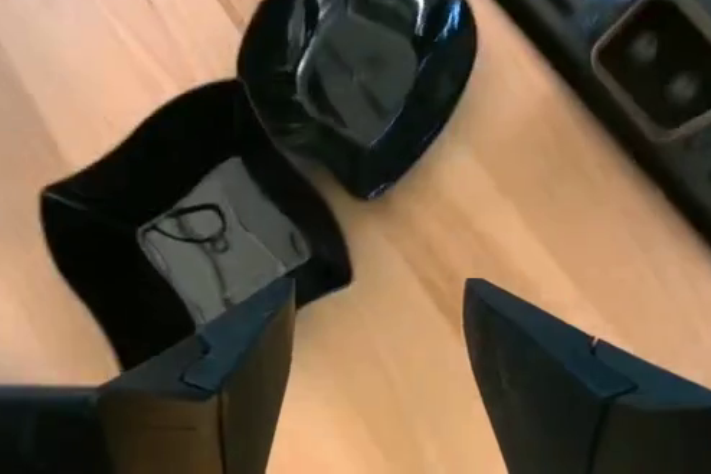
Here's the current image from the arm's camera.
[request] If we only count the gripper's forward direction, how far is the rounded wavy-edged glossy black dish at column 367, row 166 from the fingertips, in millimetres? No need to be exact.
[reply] Estimated 70 mm.
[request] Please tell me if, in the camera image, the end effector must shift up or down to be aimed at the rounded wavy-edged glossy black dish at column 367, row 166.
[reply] It has to go up to point at the rounded wavy-edged glossy black dish at column 367, row 166.
